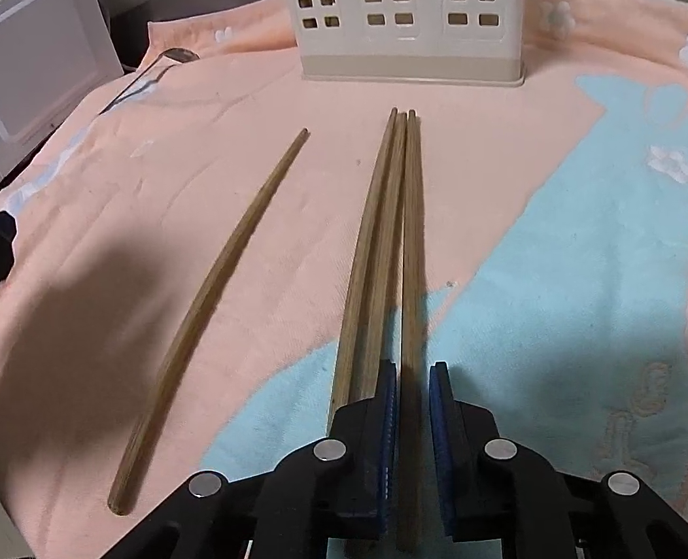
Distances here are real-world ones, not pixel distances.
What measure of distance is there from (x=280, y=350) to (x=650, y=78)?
36.8cm

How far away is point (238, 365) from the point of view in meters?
0.151

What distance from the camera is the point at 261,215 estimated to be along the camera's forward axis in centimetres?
20.9

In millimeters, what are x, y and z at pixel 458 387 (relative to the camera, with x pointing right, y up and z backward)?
(37, -36, -126)

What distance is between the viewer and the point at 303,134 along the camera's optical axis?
0.253 metres

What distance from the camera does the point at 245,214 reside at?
20.6 centimetres

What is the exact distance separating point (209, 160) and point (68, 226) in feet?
0.427

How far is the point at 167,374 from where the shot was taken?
0.153m

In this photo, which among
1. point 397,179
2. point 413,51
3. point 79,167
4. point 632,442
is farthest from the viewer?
point 79,167

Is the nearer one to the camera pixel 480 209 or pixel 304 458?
pixel 304 458

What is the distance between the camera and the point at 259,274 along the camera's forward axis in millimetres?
179

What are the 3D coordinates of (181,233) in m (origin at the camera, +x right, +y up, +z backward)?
(-0.092, 0.025, -0.214)

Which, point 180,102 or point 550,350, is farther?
point 180,102

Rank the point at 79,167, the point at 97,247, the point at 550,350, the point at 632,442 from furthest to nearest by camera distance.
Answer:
the point at 79,167, the point at 97,247, the point at 550,350, the point at 632,442

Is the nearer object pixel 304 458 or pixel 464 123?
pixel 304 458

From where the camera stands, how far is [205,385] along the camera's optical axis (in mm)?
148

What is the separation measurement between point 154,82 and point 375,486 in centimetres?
51.5

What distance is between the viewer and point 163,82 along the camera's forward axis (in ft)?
1.364

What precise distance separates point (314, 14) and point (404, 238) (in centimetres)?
22.7

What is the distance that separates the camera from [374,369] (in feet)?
0.436

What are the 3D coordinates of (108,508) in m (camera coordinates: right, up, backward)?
(-0.097, -0.088, -0.119)

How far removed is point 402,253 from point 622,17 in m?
0.329

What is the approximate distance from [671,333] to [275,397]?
15.0cm
